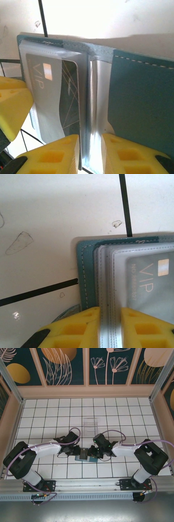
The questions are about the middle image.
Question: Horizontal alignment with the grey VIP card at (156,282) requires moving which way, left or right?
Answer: Right

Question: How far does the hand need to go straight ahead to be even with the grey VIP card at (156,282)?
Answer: Approx. 0.5 inches

